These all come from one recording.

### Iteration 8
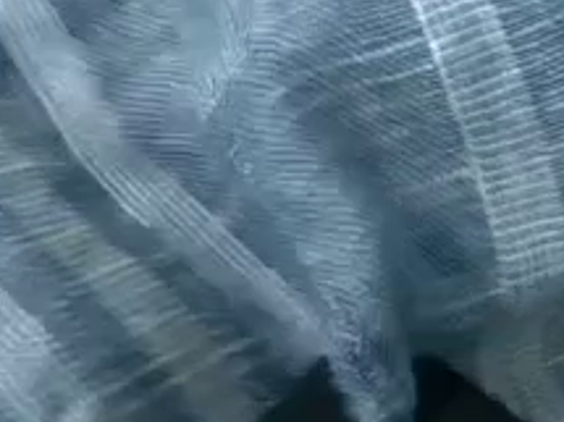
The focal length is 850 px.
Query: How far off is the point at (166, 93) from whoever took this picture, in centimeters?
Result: about 10.4 cm
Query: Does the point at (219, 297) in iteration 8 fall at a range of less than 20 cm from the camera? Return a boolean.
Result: true

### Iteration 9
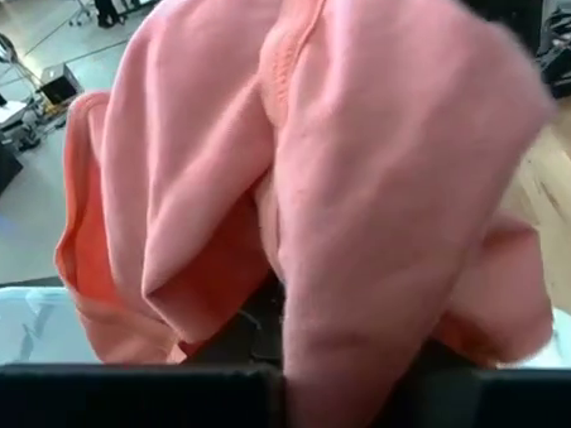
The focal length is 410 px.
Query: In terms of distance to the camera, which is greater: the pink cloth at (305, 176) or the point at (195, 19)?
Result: the point at (195, 19)
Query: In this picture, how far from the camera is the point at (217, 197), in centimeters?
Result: about 8.3 cm
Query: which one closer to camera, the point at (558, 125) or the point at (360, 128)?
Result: the point at (360, 128)
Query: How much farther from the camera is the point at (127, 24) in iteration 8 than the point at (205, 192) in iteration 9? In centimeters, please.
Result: 2.4 cm
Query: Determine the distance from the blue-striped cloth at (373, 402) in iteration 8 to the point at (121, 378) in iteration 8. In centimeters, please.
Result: about 3.0 cm

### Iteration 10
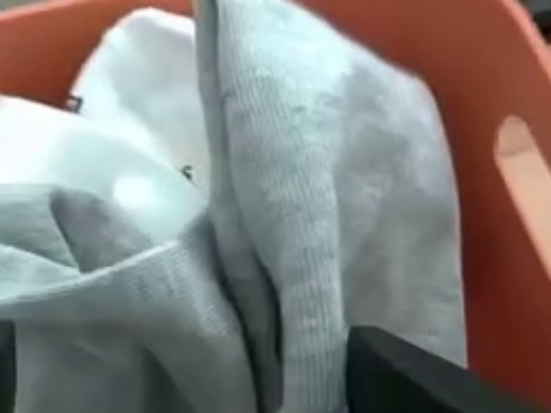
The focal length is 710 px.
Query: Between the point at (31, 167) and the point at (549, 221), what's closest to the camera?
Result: the point at (31, 167)
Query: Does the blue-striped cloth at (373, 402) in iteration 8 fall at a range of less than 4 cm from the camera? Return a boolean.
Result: false
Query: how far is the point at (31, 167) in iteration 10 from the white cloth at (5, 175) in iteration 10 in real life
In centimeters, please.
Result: about 0.6 cm
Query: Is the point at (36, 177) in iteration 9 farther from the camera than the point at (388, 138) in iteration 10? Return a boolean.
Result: true
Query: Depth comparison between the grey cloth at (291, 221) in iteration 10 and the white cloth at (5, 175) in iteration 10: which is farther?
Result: the white cloth
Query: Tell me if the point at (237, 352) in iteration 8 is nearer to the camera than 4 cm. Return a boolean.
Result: false
